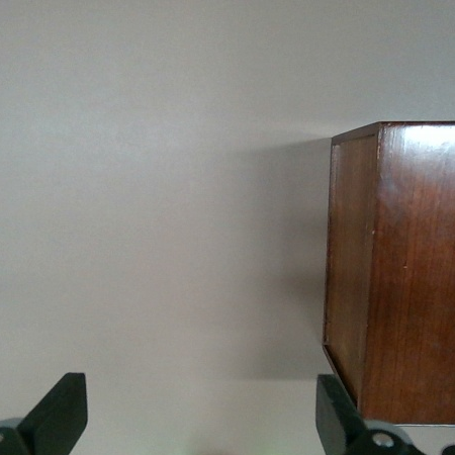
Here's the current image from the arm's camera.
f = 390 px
lateral and vertical fingertip move to the box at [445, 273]: 0.248 metres right / 0.011 metres up
the box distance along gripper axis: 0.260 metres
